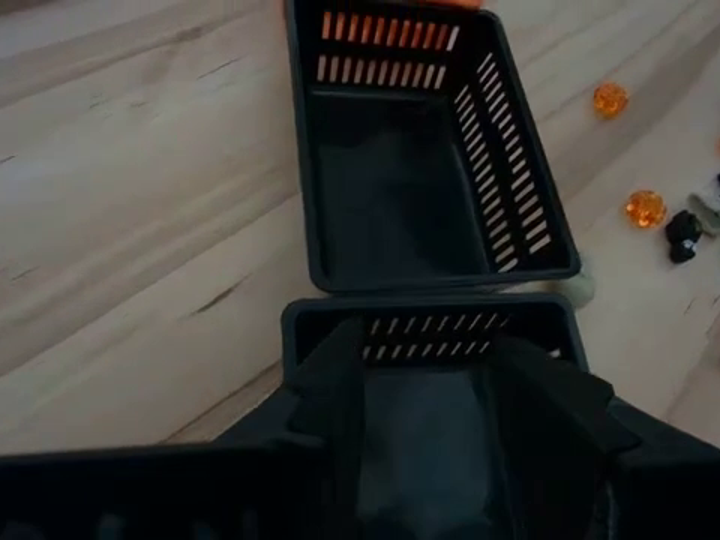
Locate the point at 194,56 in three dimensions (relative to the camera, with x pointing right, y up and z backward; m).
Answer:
(-0.090, 0.117, -0.275)

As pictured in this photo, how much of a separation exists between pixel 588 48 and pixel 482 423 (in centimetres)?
29.0

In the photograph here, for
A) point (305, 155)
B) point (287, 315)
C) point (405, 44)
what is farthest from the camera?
point (405, 44)

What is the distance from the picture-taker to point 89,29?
0.883 ft

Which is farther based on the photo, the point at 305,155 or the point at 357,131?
the point at 357,131

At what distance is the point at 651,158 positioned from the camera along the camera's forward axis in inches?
12.23

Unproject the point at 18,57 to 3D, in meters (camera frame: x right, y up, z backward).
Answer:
(-0.167, 0.104, -0.254)

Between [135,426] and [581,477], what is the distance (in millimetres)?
180

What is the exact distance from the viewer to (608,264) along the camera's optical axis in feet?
0.879

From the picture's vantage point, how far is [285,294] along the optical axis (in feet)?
0.746

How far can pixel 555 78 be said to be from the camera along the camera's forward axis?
0.324 metres

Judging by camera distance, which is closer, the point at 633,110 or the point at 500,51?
the point at 500,51

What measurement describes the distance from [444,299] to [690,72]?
33.3cm

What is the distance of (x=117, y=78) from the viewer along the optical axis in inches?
10.21

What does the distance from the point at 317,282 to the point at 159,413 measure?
0.086 meters

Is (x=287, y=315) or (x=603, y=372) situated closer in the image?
(x=287, y=315)

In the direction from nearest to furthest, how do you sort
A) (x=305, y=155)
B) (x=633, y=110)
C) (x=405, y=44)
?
(x=305, y=155)
(x=405, y=44)
(x=633, y=110)

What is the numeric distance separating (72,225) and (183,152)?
0.197 feet

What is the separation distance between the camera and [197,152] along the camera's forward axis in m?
0.250

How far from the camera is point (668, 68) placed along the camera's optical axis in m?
0.355

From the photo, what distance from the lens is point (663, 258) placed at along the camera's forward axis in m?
0.278

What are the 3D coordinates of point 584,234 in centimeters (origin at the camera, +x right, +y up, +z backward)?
(13.1, 2.1, -27.4)

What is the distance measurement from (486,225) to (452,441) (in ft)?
0.366
